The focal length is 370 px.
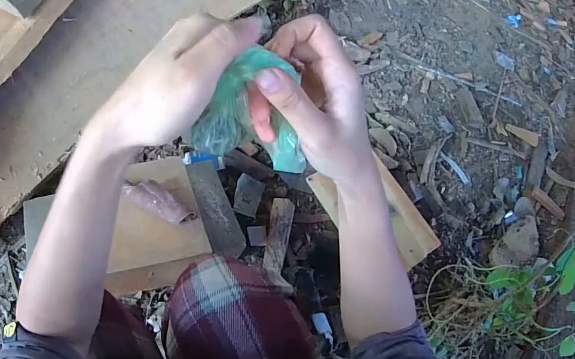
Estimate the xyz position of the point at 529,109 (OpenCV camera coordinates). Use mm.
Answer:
(1034, -249, 1283)

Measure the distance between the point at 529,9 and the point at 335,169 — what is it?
8.240 feet

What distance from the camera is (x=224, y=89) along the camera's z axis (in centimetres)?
23.0

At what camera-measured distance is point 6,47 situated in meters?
0.624

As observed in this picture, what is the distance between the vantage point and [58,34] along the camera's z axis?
716 mm

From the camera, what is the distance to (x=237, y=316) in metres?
0.325

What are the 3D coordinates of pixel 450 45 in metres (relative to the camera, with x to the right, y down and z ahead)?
(0.721, -0.541, 1.397)

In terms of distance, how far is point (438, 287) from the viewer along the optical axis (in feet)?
2.786

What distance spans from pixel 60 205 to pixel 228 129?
0.417 feet

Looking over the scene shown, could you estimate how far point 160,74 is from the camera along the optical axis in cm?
17.4

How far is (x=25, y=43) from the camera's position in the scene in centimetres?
65.6

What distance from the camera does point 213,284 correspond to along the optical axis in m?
0.335

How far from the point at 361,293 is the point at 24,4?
90.5 centimetres

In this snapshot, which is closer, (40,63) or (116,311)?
(116,311)

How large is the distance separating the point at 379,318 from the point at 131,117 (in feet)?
0.992

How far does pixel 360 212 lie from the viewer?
0.288 meters

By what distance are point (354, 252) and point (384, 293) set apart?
5.6 centimetres

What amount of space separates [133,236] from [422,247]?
2.012ft

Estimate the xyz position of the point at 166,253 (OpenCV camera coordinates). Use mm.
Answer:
(-200, 128, 588)
